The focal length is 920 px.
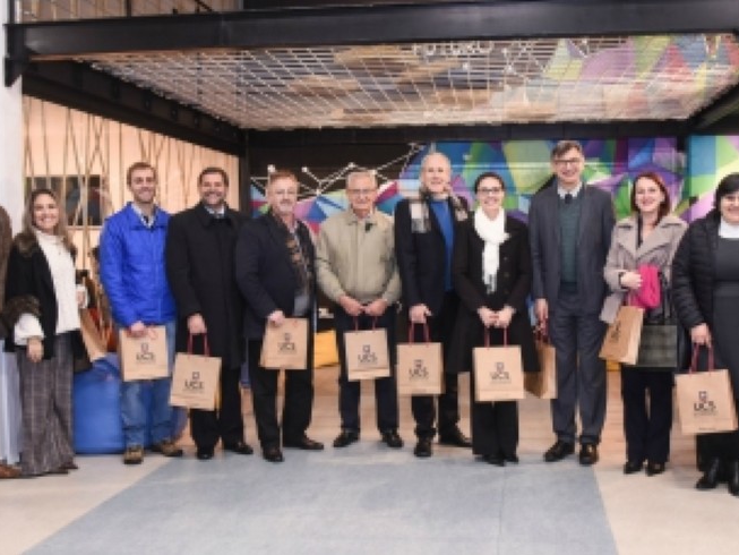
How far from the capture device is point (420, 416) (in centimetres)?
504

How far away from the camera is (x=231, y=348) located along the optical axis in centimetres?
499

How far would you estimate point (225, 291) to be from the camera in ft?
16.3

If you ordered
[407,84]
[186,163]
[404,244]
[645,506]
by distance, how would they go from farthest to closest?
1. [186,163]
2. [407,84]
3. [404,244]
4. [645,506]

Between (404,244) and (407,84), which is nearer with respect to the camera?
(404,244)

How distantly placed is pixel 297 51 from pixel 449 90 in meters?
1.91

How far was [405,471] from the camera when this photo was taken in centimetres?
465

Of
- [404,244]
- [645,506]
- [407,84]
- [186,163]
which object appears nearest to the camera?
[645,506]

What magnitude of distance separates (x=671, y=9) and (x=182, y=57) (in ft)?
9.29

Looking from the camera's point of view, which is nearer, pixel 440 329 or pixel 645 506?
pixel 645 506

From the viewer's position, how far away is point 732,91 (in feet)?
22.9

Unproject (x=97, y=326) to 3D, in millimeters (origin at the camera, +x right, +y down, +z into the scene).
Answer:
(-1783, 325, 6229)

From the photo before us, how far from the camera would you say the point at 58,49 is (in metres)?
5.12

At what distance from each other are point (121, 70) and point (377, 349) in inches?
111

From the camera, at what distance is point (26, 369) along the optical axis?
480cm

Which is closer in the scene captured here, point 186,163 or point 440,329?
point 440,329

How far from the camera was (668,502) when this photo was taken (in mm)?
3987

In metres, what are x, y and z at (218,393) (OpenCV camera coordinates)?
(-0.90, 0.70, 5.61)

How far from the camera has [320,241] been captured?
16.9 feet

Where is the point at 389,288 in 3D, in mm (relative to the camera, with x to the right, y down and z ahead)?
(114, 59, 5050)

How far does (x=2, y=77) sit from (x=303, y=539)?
10.0 feet

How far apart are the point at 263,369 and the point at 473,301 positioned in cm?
125

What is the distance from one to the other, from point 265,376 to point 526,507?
1742 mm
